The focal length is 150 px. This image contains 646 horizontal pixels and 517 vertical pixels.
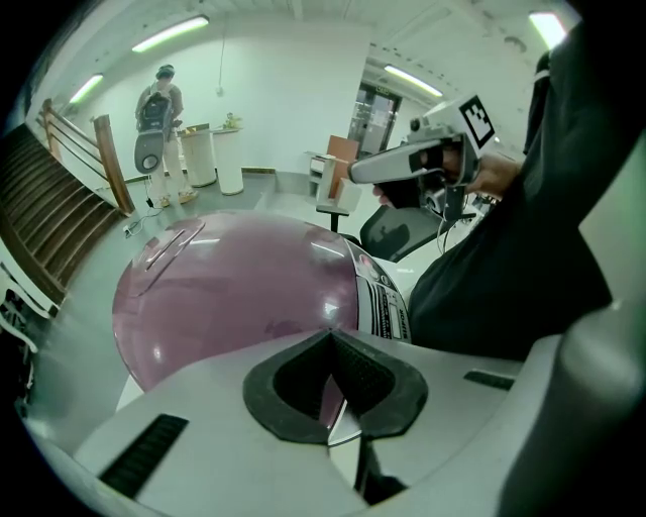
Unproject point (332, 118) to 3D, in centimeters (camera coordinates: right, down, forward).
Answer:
(9.2, -198.3, 173.6)

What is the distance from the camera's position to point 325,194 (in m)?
2.329

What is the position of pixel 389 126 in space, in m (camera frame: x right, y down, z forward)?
(1.861, -3.853, 3.494)

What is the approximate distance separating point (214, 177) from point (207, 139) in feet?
1.792

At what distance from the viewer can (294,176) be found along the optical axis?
2.266m

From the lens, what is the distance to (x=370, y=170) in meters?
0.150

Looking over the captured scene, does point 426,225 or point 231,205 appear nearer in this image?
point 426,225

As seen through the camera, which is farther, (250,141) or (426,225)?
(250,141)

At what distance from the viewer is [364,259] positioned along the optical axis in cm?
19.1

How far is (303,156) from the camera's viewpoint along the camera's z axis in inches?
83.08

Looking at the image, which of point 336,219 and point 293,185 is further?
point 293,185

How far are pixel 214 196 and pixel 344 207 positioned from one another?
182.5cm

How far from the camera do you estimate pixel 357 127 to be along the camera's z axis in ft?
11.689

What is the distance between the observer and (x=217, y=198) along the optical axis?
1516mm

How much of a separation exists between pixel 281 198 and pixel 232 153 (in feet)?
3.391

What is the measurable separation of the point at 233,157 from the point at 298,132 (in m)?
1.079

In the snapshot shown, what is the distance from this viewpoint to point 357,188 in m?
2.103
